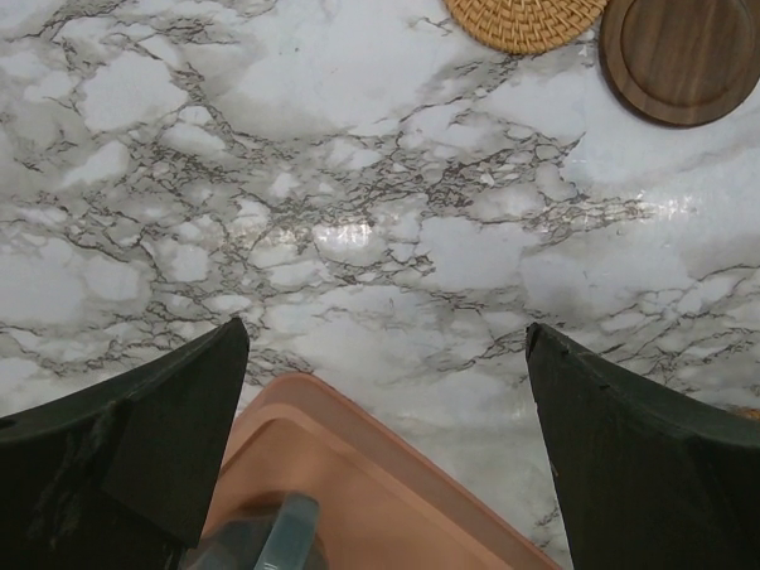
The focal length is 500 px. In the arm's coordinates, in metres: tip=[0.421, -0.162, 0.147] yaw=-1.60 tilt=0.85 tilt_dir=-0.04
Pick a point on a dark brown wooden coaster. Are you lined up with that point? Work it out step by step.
Dark brown wooden coaster: pixel (685, 34)
Going straight down, the gripper lands at: (392, 301)
Error right in the image ≈ 0.157 m
Error up in the image ≈ 0.143 m
Image right, in the arm's axes = (cos(yaw), sin(yaw)) = (cos(-1.60), sin(-1.60)) = (-0.029, -1.000)
Image up, in the arm's axes = (-sin(yaw), cos(yaw)) = (1.000, -0.029)
Move = error right × image right + error up × image up = 0.157 × (-0.029, -1.000) + 0.143 × (1.000, -0.029) = (0.138, -0.161) m
Target = tip + move = (0.421, -0.162) + (0.138, -0.161) = (0.559, -0.323) m
Length of the move = √(0.138² + (-0.161)²) = 0.212 m
Lined up (within 0.02 m)? 0.212 ≥ 0.02, so no
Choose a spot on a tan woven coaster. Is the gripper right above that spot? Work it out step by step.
Tan woven coaster: pixel (513, 8)
Going straight down, the gripper lands at: (392, 301)
Error right in the image ≈ 0.065 m
Error up in the image ≈ 0.157 m
Image right, in the arm's axes = (cos(yaw), sin(yaw)) = (cos(-1.60), sin(-1.60)) = (-0.029, -1.000)
Image up, in the arm's axes = (-sin(yaw), cos(yaw)) = (1.000, -0.029)
Move = error right × image right + error up × image up = 0.065 × (-0.029, -1.000) + 0.157 × (1.000, -0.029) = (0.155, -0.070) m
Target = tip + move = (0.421, -0.162) + (0.155, -0.070) = (0.576, -0.232) m
Length of the move = √(0.155² + (-0.070)²) = 0.170 m
Lined up (within 0.02 m)? 0.170 ≥ 0.02, so no
